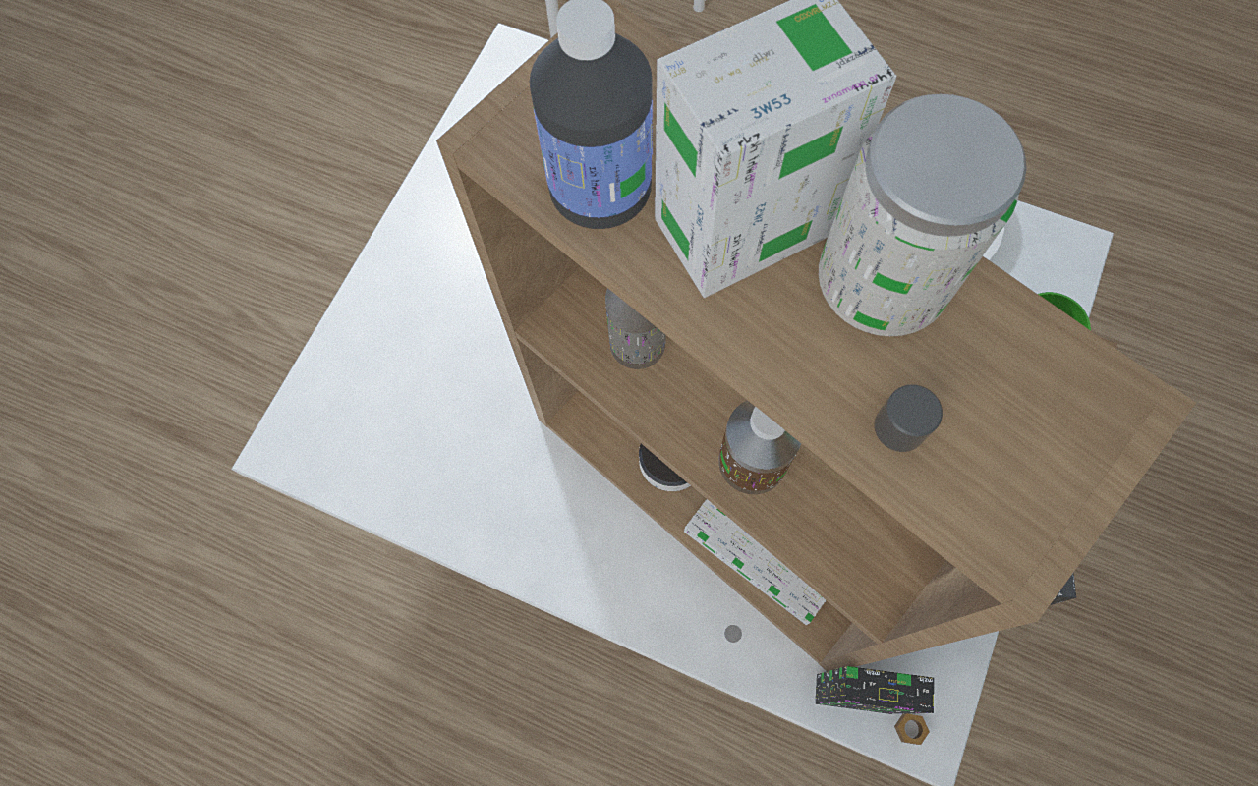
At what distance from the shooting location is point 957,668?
1.087 metres

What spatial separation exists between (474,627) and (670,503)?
2.652ft

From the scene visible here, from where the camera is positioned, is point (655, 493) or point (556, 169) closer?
point (556, 169)

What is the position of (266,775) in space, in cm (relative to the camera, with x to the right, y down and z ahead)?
(-68.8, 72.7, 170.5)

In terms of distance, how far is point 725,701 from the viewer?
1734 millimetres

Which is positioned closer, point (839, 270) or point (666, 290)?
point (839, 270)

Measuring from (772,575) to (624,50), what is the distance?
740 millimetres

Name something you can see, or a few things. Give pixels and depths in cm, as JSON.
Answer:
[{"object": "bottle", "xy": [594, 118], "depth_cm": 49.3}, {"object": "box", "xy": [763, 137], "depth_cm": 43.6}]

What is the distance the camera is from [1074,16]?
2277mm

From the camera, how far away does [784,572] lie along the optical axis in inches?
42.63

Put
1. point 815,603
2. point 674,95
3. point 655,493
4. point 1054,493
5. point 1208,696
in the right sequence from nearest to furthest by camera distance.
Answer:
point 674,95 → point 1054,493 → point 815,603 → point 655,493 → point 1208,696

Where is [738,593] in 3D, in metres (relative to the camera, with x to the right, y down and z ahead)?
(0.137, 0.251, 1.122)

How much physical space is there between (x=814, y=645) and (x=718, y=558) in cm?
15.3

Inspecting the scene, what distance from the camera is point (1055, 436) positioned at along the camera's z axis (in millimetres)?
542

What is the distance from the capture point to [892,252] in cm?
47.3

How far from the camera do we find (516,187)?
1.999ft

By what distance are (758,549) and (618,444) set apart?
0.226 meters

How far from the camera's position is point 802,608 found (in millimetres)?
1068
